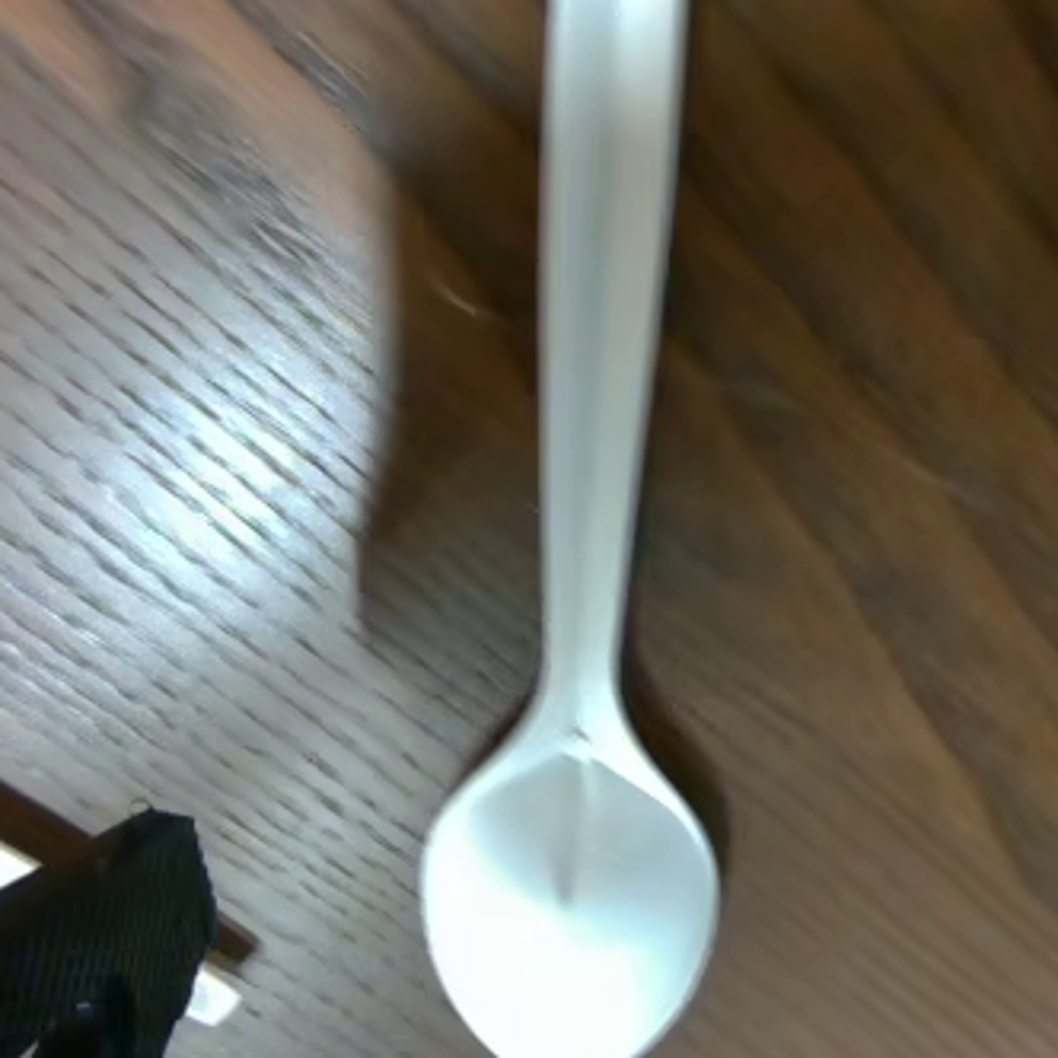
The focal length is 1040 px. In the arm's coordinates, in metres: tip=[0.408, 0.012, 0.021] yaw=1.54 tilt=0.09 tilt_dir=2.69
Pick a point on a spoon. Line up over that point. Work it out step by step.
Spoon: at (568, 855)
Going straight down, the gripper lands at: (618, 695)
Offset right in the image ≈ -0.006 m
Offset up in the image ≈ -0.023 m
Image right, in the arm's axes = (cos(yaw), sin(yaw)) = (cos(1.54), sin(1.54)) = (0.031, 1.000)
Image up, in the arm's axes = (-sin(yaw), cos(yaw)) = (-1.000, 0.031)
Move = offset right · image right + offset up · image up = -0.006 · (0.031, 1.000) + (-0.023) · (-1.000, 0.031) = (0.023, -0.007) m
Target = tip + move = (0.408, 0.012) + (0.023, -0.007) = (0.431, 0.005) m
Length of the move = √(0.023² + (-0.007)²) = 0.024 m
Lined up already (within 0.02 m)? 0.024 ≥ 0.02, so no
